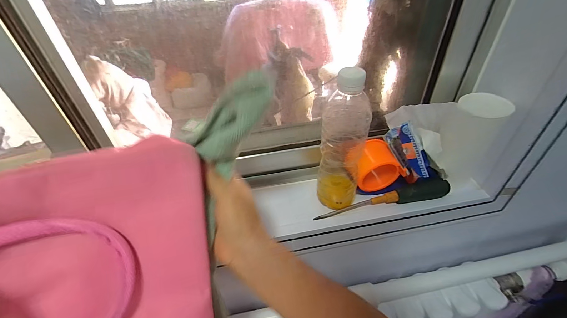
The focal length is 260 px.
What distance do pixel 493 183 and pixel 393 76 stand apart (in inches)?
15.85

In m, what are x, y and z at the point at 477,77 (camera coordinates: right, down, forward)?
(0.308, -0.129, 0.415)

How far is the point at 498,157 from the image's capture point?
0.403 meters

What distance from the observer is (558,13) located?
0.339 m

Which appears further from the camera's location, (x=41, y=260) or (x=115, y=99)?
(x=115, y=99)

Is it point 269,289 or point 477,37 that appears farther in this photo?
point 477,37

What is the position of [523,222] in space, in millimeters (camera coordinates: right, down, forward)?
(753, 199, 817)

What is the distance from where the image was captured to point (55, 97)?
1.132 feet

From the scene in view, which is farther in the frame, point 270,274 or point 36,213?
point 270,274

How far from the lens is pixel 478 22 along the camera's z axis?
375 millimetres

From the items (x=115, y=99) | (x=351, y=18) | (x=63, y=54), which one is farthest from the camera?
(x=115, y=99)

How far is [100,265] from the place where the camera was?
23.5cm

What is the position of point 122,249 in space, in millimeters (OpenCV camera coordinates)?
(-147, 83, 243)

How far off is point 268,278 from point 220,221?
8.1 centimetres

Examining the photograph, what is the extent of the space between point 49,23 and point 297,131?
1.359 feet

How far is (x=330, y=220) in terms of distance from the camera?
0.421 meters

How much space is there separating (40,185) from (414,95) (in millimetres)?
639

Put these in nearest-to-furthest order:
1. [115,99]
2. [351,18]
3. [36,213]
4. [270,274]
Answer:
[36,213]
[270,274]
[351,18]
[115,99]

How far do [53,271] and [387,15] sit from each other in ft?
2.277

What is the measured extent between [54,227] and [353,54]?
25.60 inches

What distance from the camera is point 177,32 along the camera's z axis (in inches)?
18.80

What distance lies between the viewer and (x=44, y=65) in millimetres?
331

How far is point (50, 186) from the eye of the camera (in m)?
0.221
